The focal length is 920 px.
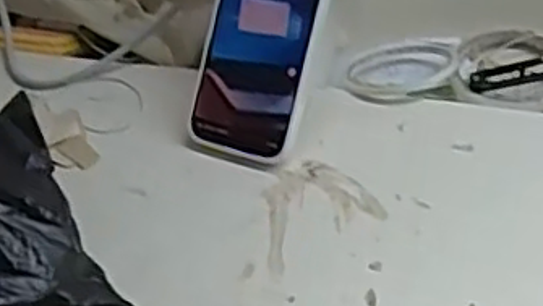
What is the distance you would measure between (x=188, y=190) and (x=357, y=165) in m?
0.116

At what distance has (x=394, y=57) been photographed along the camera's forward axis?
72.8 cm

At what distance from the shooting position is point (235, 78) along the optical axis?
64.6 cm

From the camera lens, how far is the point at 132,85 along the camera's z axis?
28.67 inches

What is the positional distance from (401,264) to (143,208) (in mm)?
180

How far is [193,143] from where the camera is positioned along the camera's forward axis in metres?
0.652

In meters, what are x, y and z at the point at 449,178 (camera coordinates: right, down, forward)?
(0.117, 0.017, 0.604)

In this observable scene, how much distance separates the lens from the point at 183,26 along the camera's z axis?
2.500 feet

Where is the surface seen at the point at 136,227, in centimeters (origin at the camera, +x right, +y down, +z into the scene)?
(-8.8, 4.9, 60.8)

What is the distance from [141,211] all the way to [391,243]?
17.1cm

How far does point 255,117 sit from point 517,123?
180 millimetres

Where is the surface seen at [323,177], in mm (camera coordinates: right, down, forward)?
(35, 16, 620)

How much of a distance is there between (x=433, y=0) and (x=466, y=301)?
30.2cm

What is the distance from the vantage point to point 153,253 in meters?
0.586

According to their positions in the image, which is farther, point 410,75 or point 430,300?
point 410,75

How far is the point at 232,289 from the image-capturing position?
1.820 feet

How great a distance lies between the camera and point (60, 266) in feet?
1.400

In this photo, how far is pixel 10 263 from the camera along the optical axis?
41.2 centimetres

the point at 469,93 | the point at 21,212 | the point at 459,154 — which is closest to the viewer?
the point at 21,212

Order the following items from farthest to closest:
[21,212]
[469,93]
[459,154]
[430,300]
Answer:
[469,93] → [459,154] → [430,300] → [21,212]

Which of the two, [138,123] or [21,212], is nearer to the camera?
[21,212]

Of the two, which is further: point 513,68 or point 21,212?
point 513,68

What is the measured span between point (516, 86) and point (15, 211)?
0.402 meters
